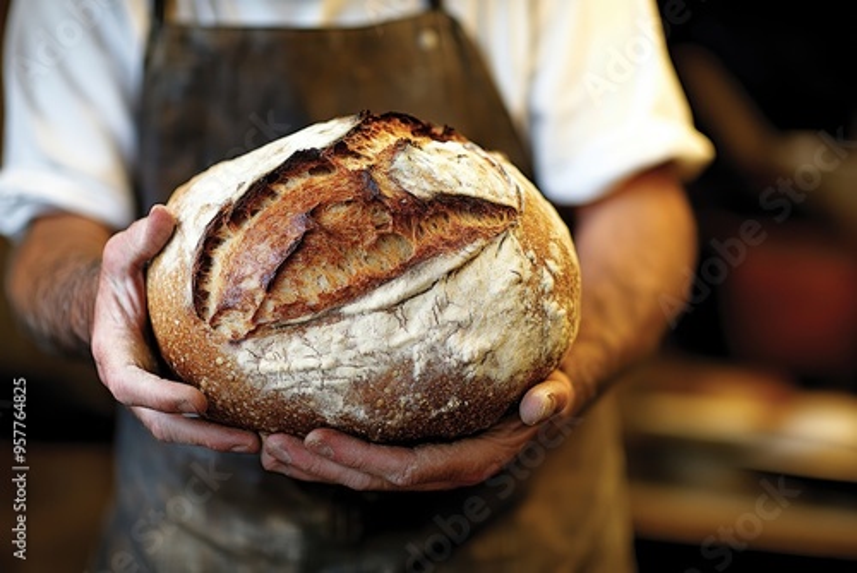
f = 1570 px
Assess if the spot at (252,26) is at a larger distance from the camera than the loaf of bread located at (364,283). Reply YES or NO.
YES
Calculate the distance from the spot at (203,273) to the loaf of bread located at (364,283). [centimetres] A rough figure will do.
about 10 centimetres
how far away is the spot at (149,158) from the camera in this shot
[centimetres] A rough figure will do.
about 112 centimetres
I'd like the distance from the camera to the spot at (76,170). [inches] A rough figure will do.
about 45 inches
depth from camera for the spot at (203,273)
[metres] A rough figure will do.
about 0.90 metres
